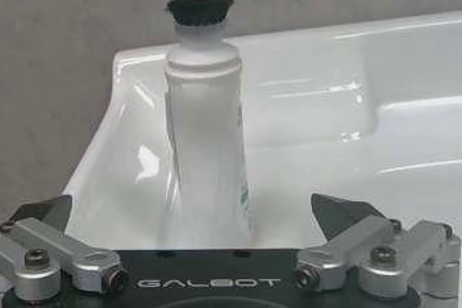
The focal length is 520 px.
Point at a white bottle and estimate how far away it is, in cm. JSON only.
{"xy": [208, 200], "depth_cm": 26.9}
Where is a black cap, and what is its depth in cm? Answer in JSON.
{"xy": [203, 9], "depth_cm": 24.1}
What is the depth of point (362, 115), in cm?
39.5
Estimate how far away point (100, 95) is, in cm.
48.7
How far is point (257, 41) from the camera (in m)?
0.429
